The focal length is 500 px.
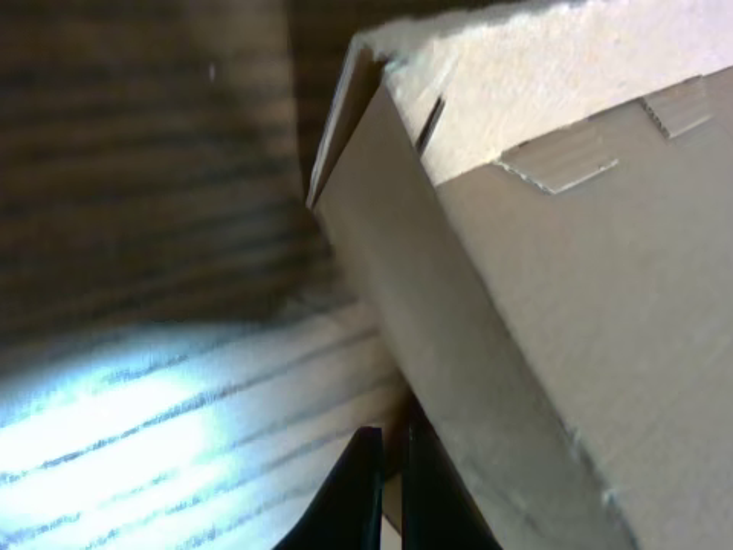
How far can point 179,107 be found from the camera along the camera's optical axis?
7.7 centimetres

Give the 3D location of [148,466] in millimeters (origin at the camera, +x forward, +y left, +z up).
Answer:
(100, 43, -38)

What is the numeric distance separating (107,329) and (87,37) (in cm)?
4.4

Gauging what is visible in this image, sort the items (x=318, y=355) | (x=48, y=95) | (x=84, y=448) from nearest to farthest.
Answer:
1. (x=48, y=95)
2. (x=84, y=448)
3. (x=318, y=355)

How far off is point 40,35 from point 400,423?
12.4 cm

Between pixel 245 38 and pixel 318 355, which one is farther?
pixel 318 355

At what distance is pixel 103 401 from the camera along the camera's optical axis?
0.088m

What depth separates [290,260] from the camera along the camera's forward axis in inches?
3.96

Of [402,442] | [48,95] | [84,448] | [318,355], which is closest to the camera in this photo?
[48,95]

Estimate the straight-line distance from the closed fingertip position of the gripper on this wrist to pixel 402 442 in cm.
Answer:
6.0

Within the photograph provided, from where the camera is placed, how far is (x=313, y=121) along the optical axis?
9.1 cm

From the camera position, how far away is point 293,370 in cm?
11.3

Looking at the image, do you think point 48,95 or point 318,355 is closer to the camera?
point 48,95

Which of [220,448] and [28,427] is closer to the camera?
[28,427]

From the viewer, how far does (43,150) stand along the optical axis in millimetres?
69

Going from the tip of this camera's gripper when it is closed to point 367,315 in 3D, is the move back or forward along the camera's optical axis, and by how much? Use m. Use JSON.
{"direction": "forward", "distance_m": 0.026}

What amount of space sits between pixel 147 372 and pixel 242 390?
0.021 meters

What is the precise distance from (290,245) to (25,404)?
0.051 m

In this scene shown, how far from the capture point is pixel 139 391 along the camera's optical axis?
9.2cm

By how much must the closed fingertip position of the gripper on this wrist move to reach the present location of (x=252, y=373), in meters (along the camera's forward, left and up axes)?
(0.011, 0.027, 0.013)

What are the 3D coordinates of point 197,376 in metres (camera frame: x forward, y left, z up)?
(0.098, 0.033, -0.020)

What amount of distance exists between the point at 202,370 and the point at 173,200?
35mm

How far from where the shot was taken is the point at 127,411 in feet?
0.302

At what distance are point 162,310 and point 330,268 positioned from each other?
0.035m

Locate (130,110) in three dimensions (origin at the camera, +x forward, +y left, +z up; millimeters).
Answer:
(73, 34, 24)

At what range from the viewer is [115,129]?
0.073 m
